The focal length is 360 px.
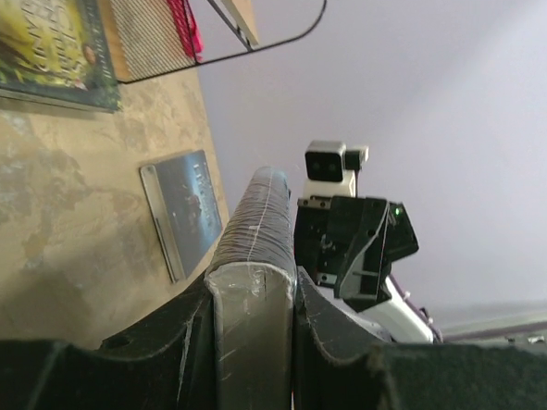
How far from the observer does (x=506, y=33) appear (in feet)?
2.414

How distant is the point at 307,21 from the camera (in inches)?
30.20

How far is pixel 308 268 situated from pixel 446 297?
63.4cm

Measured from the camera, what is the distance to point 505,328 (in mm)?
855

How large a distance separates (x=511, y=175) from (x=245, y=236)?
0.861 metres

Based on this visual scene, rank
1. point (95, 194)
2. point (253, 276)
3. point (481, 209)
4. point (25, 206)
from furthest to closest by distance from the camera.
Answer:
1. point (481, 209)
2. point (95, 194)
3. point (25, 206)
4. point (253, 276)

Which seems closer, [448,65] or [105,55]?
[105,55]

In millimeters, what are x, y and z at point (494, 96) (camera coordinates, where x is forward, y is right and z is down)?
(759, 472, -231)

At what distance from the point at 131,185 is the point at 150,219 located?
49mm

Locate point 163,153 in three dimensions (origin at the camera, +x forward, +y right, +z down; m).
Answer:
(0.509, -0.154, -0.073)

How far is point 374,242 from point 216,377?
0.910 feet

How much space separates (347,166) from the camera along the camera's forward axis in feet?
1.309

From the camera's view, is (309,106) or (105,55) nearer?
(105,55)

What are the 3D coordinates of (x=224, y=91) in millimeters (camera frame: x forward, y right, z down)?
(801, -108, -251)

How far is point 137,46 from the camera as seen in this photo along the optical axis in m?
0.489

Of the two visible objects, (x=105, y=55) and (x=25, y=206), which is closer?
(x=25, y=206)

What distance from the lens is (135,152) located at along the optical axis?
427 mm

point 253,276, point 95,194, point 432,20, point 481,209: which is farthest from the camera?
point 481,209

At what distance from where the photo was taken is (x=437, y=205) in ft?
2.675

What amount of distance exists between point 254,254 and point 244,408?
0.043 metres

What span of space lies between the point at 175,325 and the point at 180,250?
15.24 inches

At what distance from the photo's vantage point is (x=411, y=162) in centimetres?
80.1

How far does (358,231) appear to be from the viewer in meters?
0.342
